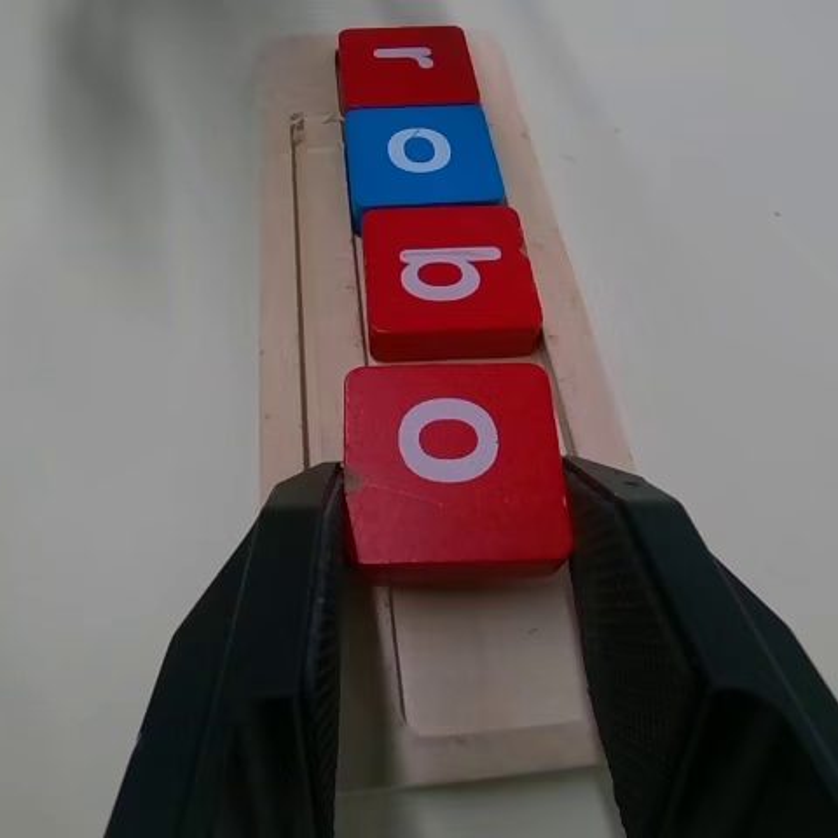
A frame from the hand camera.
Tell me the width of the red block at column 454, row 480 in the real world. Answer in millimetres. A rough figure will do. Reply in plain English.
A grasp on the red block at column 454, row 480 requires a jaw opening of about 29 mm.
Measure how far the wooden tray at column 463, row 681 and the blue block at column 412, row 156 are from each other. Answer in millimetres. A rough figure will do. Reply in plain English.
The distance from the wooden tray at column 463, row 681 to the blue block at column 412, row 156 is 105 mm.
